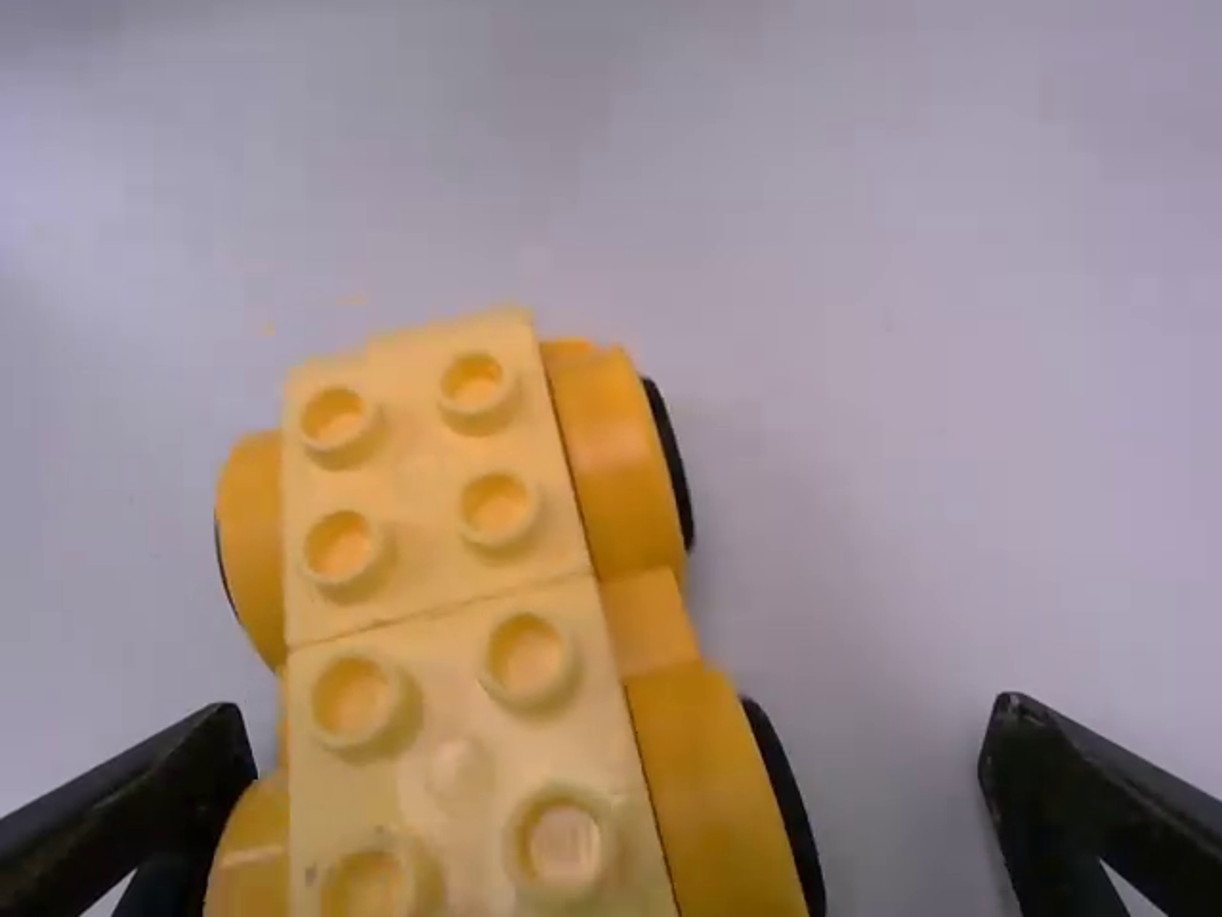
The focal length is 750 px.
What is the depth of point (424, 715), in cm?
7.0
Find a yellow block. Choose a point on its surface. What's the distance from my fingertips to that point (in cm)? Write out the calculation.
Where the fingertips would meet: pixel (618, 741), depth ≈ 9.5 cm
Yellow block: pixel (715, 807), depth ≈ 6.8 cm
Forward = object depth − fingertip depth = 6.8 − 9.5 = -2.7 cm
Right of the fingertips ≈ 0.9 cm
Down from the fingertips ≈ -0.4 cm
Straight-line distance = √(forward² + right² + down²) = √((-2.7)² + 0.9² + (-0.4)²) = 2.9 cm
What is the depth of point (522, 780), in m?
0.066
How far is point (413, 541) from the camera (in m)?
0.080
